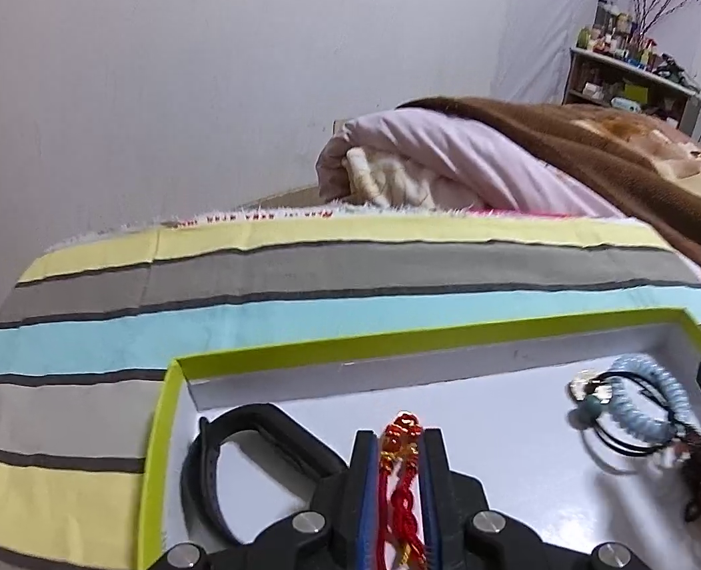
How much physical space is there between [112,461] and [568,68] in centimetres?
247.5

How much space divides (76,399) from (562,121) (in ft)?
2.327

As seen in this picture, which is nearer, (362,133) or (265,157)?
(362,133)

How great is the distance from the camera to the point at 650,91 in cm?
163.1

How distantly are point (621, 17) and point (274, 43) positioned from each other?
2.079 metres

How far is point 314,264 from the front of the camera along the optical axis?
258 millimetres

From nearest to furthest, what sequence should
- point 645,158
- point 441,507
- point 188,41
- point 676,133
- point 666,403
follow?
point 441,507 → point 666,403 → point 645,158 → point 188,41 → point 676,133

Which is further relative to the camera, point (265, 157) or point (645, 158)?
point (265, 157)

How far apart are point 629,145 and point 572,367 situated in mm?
715

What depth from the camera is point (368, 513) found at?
0.080m

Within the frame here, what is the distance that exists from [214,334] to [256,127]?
106.2 cm

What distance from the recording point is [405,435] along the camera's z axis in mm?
153

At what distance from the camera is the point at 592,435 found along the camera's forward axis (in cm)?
15.7

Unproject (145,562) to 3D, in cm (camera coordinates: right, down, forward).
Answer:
(-6.5, 7.9, 9.1)

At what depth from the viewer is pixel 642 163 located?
53.9 cm

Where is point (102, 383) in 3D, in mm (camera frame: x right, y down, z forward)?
(-132, 47, 183)

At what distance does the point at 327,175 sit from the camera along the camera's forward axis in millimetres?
646

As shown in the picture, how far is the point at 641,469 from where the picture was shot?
0.457 feet

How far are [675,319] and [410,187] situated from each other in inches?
15.40

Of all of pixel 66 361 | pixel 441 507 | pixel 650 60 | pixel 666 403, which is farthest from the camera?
pixel 650 60

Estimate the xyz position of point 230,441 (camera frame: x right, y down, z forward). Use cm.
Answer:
(-5.1, 6.3, 15.8)

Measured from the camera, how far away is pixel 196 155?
1.065 meters

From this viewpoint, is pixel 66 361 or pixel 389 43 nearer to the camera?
pixel 66 361
